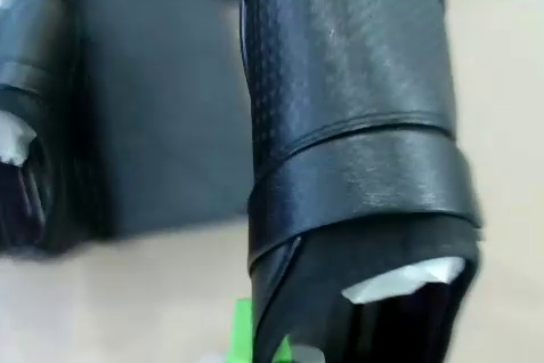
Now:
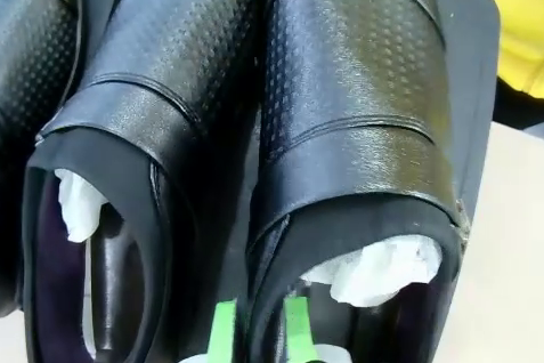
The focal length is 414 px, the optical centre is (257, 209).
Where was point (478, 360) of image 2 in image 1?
hidden
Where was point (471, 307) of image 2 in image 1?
hidden
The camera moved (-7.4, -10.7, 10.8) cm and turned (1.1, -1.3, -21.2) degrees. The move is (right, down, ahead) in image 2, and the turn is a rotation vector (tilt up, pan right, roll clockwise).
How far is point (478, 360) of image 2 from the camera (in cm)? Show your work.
Same point in image 1: hidden, so can't triangulate
Estimated depth: about 26.2 cm
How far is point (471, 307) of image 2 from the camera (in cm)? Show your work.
Same point in image 1: hidden, so can't triangulate
Estimated depth: about 27.0 cm
